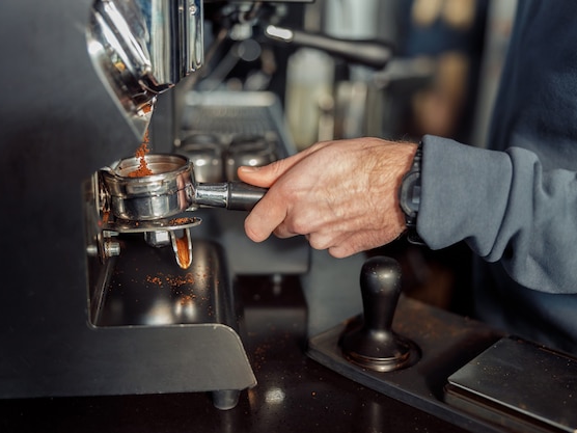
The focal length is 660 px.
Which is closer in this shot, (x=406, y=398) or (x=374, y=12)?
(x=406, y=398)

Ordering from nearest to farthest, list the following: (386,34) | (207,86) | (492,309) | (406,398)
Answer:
(406,398) < (492,309) < (207,86) < (386,34)

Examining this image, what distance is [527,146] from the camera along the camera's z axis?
92 cm

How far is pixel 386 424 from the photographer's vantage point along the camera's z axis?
2.14 feet

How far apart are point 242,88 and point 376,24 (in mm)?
2035

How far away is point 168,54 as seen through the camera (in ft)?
1.96

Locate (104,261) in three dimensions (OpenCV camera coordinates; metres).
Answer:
(-0.20, 0.05, 0.72)

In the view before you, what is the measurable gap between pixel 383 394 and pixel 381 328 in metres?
0.08

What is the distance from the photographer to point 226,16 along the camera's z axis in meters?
1.10

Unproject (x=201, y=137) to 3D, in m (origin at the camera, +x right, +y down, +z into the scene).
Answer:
(-0.15, -0.13, 1.11)

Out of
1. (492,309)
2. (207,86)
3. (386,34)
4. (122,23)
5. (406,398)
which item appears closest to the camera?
(122,23)

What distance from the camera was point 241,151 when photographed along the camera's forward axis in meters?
1.05

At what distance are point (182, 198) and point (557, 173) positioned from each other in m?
0.40

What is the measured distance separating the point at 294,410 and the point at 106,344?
198 mm

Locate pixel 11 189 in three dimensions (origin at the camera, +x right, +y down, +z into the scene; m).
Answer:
(-0.24, -0.02, 0.57)

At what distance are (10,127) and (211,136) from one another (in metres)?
0.59

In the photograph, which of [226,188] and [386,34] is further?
[386,34]

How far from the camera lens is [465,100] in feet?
12.7

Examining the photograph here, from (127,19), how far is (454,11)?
3660 mm

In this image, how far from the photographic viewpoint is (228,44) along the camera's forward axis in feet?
7.07

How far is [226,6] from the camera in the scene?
1.06 metres

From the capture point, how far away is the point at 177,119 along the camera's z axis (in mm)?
1142
